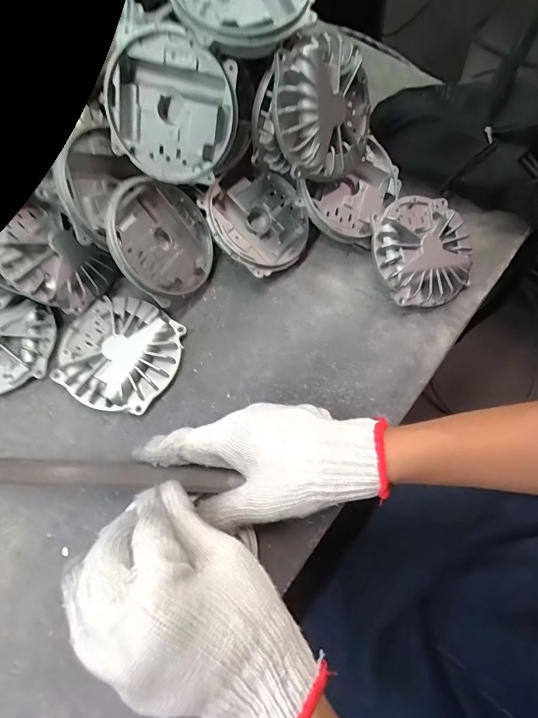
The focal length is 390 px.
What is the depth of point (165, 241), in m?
0.361
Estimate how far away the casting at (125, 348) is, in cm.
36.6
